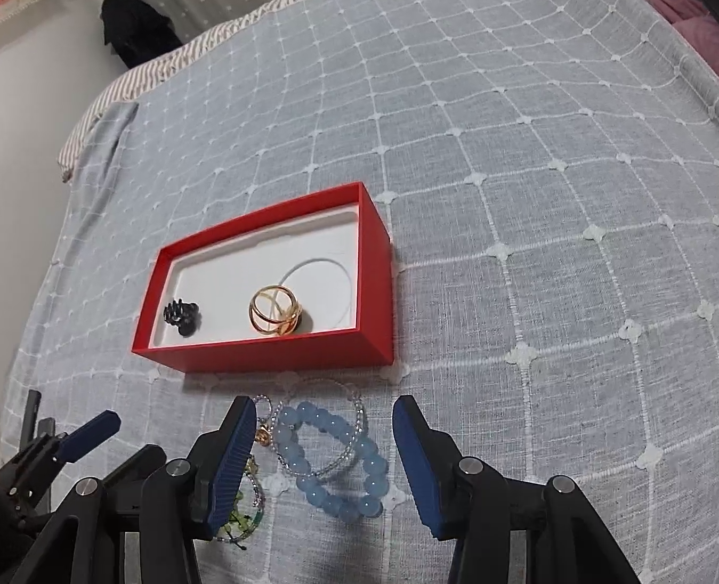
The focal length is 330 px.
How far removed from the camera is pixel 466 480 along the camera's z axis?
0.069 m

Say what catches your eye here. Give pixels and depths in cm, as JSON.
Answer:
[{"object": "bed", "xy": [523, 183], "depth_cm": 21.4}]

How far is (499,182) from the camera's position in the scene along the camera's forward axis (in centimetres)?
22.3

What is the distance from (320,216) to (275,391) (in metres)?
0.117

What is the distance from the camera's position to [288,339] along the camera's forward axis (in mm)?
150

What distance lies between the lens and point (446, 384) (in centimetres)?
16.6

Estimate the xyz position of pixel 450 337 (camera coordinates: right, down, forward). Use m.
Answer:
(0.052, 0.025, 0.180)

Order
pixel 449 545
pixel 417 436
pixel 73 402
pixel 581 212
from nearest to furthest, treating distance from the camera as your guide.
1. pixel 417 436
2. pixel 449 545
3. pixel 581 212
4. pixel 73 402

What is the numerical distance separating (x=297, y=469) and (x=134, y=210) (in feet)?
1.852

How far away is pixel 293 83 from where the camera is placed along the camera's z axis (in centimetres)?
48.8

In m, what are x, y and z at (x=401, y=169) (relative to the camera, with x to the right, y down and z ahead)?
(0.038, -0.107, 0.269)

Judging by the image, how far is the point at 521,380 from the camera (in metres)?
0.152

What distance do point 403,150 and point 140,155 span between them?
0.739 metres

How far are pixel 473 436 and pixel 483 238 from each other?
0.125 metres

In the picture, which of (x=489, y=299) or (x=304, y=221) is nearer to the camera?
(x=489, y=299)

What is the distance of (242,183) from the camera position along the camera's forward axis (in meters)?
0.352

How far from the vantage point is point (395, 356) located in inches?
7.33

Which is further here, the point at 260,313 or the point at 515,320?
the point at 260,313
